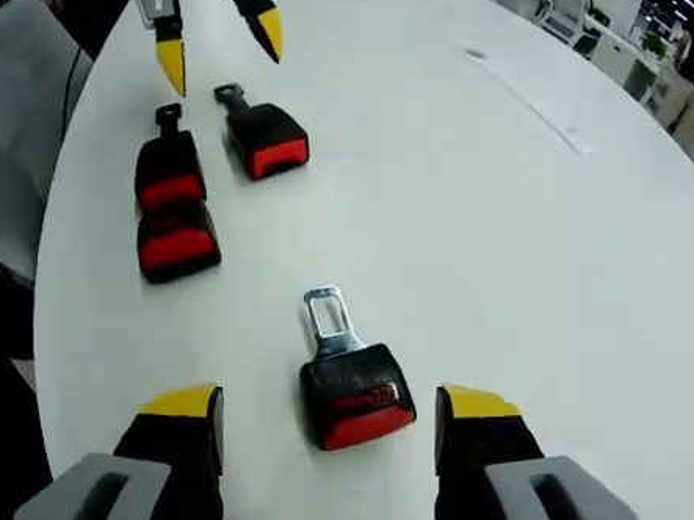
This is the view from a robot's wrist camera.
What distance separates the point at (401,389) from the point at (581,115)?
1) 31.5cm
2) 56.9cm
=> 2
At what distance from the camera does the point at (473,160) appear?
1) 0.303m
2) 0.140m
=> 1
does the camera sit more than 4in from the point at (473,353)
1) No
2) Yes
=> 2
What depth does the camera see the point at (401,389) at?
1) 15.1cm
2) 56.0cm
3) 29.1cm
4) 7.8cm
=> 1
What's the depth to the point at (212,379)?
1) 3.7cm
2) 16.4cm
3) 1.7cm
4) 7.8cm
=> 2
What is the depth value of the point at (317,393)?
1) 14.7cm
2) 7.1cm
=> 1
